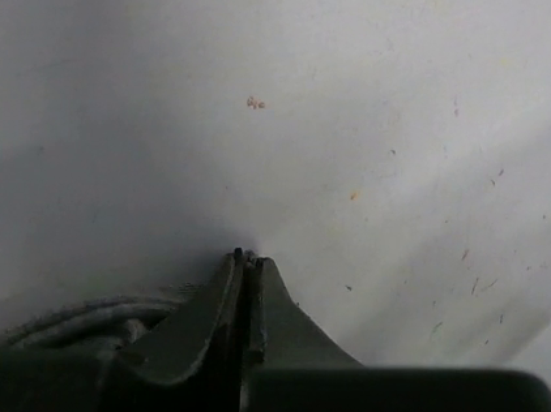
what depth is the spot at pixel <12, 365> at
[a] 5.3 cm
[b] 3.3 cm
b
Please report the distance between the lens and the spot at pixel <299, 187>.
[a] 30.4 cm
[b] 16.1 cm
b
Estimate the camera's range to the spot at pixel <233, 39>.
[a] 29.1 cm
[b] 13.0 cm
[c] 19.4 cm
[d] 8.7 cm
b
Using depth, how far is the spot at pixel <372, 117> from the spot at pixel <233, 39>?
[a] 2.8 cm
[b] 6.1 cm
b
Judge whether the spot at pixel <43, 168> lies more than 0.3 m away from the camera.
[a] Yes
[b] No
b
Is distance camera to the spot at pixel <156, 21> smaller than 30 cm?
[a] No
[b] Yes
b
